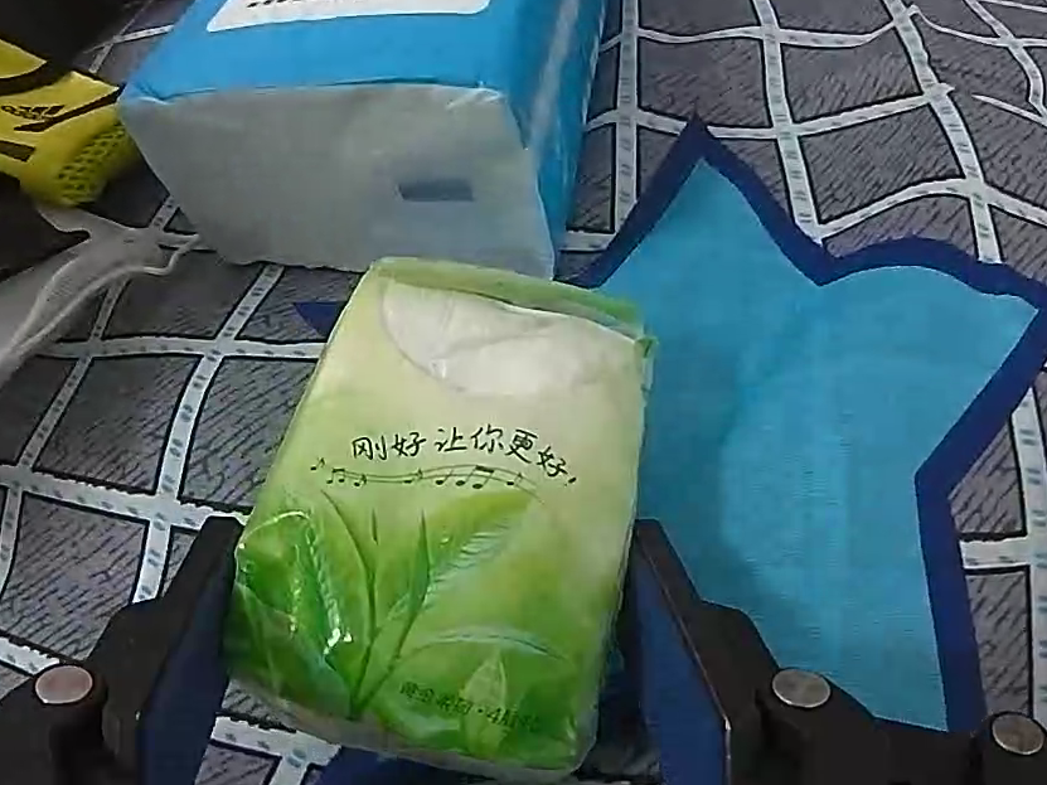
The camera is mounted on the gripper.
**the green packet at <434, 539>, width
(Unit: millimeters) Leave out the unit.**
53

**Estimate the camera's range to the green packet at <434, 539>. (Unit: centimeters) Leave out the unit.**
10.1

